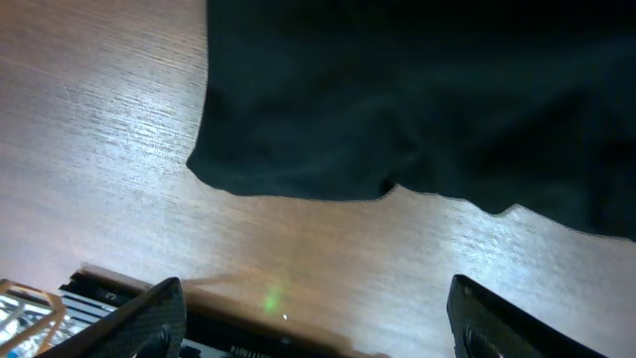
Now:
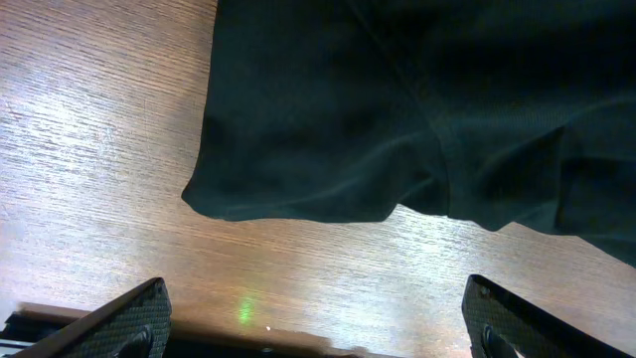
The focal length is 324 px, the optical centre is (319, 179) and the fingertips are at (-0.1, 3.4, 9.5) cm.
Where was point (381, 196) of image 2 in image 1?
[368, 169]
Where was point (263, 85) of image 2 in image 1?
[248, 52]
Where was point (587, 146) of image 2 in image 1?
[627, 121]
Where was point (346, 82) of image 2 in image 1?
[315, 43]
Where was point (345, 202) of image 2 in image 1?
[335, 176]
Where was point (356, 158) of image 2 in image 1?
[334, 124]
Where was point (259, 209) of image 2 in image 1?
[255, 181]
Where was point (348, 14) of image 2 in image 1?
out of view
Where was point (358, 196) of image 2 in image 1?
[347, 169]
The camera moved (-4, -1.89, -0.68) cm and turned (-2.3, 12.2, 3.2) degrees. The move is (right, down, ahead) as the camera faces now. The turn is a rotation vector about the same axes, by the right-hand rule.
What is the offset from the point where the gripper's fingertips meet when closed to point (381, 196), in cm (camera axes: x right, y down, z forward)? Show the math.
In image 1: (368, 169)
Lens distortion: small
Corrected for the turn = (368, 169) rotated by (2.3, -12.2, -3.2) degrees = (298, 155)
Shift in x = 298 - 381 = -83 px
Pixels from centre = 298 - 319 = -21 px
Depth = (focal length · move right - pixels from centre · move ahead) / shift = (324 · (-4) - (-21) · (-0.68)) / (-83) = (-1296 - 14.28) / (-83) = -1310.28 / (-83) = 15.8 cm
Right of the camera = (x - centre x) · depth / focal length = (381 - 319) · 15.8 / 324 = 3.0 cm
Down from the camera = (y - centre y) · depth / focal length = (196 - 179) · 15.8 / 324 = 0.8 cm
Offset = (right, down, depth) - fingertips = (3.0, 0.8, 15.8) - (-0.1, 3.4, 9.5) = (3.1, -2.6, 6.3) cm
Between the fingers? no
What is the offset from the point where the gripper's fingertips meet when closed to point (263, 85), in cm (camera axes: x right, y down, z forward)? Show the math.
In image 1: (248, 52)
Lens distortion: small
Corrected for the turn = (248, 52) rotated by (2.3, -12.2, -3.2) degrees = (161, 33)
Shift in x = 161 - 263 = -102 px
Pixels from centre = 161 - 319 = -158 px
Depth = (focal length · move right - pixels from centre · move ahead) / shift = (324 · (-4) - (-158) · (-0.68)) / (-102) = (-1296 - 107.44) / (-102) = -1403.44 / (-102) = 13.8 cm
Right of the camera = (x - centre x) · depth / focal length = (263 - 319) · 13.8 / 324 = -2.4 cm
Down from the camera = (y - centre y) · depth / focal length = (85 - 179) · 13.8 / 324 = -4.0 cm
Offset = (right, down, depth) - fingertips = (-2.4, -4.0, 13.8) - (-0.1, 3.4, 9.5) = (-2.3, -7.4, 4.3) cm
Between the fingers? no
